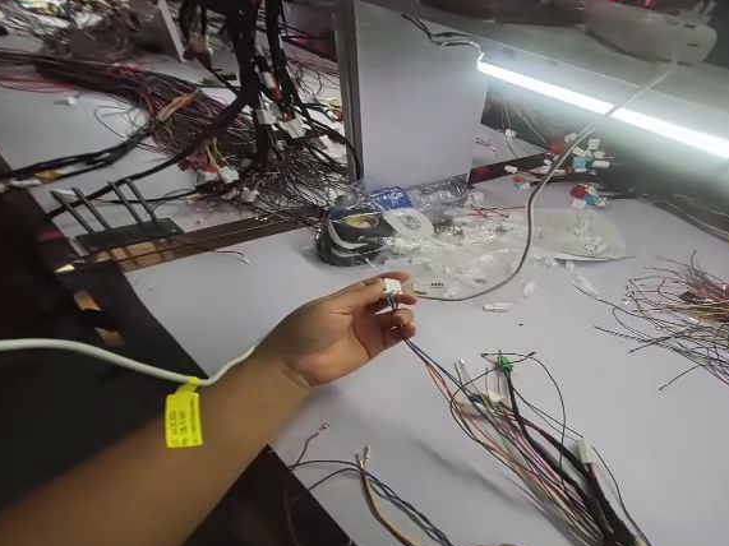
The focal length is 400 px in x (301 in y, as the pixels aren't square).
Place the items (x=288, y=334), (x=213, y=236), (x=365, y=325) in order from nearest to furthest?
(x=288, y=334) < (x=365, y=325) < (x=213, y=236)

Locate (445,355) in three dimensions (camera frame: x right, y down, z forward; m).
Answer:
(0.087, 0.121, 0.435)

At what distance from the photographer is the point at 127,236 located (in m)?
0.645

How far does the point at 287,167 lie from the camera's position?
0.752 metres

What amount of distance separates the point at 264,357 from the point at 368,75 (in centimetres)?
45.8

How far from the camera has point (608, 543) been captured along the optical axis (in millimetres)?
258

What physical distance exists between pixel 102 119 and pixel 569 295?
937 mm

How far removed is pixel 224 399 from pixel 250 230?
398 mm

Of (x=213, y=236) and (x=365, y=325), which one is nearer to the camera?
(x=365, y=325)

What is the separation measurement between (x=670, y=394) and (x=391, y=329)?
0.325m

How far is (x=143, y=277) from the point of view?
22.50 inches

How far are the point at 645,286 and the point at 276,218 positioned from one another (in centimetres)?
56.7

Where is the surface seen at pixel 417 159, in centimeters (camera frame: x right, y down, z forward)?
(9.0, -25.1, 68.4)

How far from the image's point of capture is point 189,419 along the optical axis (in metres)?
0.226

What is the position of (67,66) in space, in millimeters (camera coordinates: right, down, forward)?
(-608, -597, 1149)

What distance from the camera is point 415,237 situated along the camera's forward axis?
1.920 feet

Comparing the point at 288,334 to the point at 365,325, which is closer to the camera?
the point at 288,334

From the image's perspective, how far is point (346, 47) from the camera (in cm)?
50.8

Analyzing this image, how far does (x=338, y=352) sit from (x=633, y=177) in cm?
78.5

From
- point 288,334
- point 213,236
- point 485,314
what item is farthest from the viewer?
point 213,236

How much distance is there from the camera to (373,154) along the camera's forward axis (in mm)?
631

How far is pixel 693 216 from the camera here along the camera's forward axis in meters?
0.667
